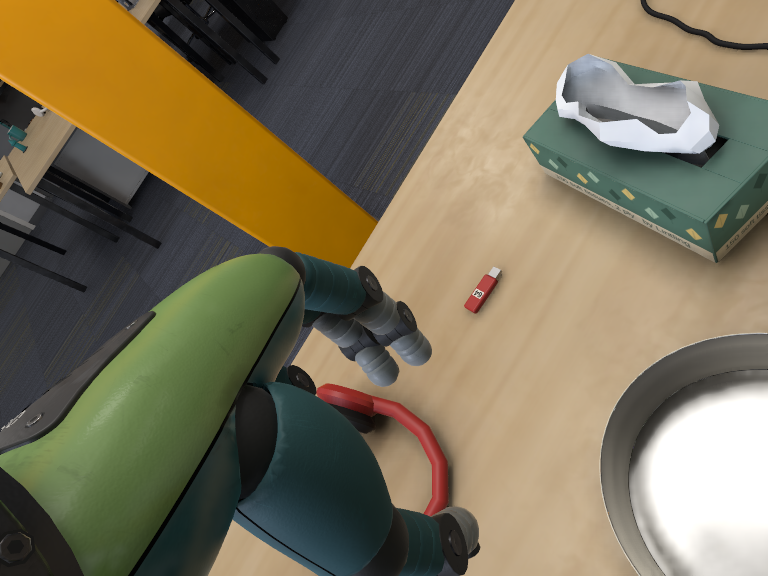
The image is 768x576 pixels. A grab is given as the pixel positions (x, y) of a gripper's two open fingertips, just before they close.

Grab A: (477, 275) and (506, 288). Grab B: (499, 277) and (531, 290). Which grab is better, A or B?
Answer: A

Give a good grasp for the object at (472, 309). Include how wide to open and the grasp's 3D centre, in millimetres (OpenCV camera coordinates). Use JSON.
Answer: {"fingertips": [[473, 284], [497, 297]], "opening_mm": 40, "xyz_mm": [120, 4, 582]}

